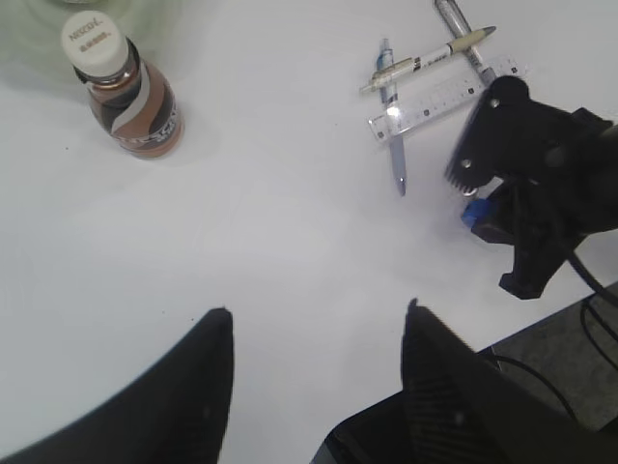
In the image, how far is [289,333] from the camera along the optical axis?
0.414 metres

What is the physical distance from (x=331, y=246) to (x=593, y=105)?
29.9 cm

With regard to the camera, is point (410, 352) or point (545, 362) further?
point (545, 362)

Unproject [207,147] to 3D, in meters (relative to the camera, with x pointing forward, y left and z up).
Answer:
(0.422, 0.092, 0.061)

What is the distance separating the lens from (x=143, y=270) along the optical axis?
1.324ft

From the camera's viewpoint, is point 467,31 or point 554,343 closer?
point 467,31

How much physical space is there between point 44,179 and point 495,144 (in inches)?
13.89

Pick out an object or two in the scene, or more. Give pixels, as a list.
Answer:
- sharpener [474, 214]
- clear ruler [438, 100]

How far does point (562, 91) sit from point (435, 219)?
186mm

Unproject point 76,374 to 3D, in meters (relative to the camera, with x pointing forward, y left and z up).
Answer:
(0.388, 0.189, -0.128)

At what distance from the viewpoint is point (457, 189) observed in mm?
448

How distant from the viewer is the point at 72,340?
1.282 feet

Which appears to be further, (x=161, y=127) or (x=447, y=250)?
(x=447, y=250)

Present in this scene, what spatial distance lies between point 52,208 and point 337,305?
0.255 meters

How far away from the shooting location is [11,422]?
0.378m

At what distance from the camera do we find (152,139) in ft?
1.180

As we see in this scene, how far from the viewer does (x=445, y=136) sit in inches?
17.82

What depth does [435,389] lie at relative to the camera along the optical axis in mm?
95
